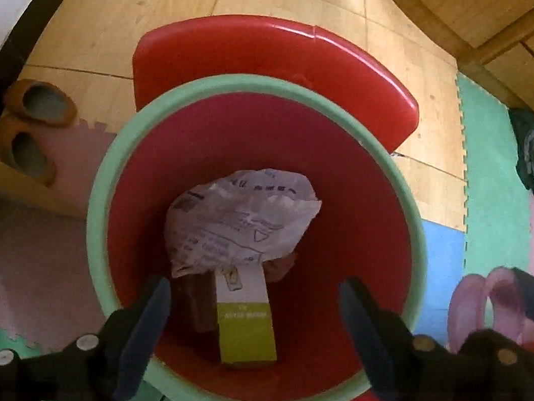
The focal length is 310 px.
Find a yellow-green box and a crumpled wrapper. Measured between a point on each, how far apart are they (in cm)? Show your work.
Yellow-green box: pixel (245, 322), depth ~ 26.6 cm
Crumpled wrapper: pixel (238, 219), depth ~ 29.3 cm
Offset across the image ~ 9.4 cm
Depth offset = 29.3 - 26.6 = 2.7 cm
Straight-line distance = sqrt(offset across the image**2 + depth offset**2) = sqrt(9.4**2 + 2.7**2) = 9.8 cm
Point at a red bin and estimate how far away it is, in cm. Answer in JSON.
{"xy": [367, 219], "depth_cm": 27.9}
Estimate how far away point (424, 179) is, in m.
0.843
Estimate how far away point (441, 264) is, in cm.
81.3
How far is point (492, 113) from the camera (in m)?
1.005
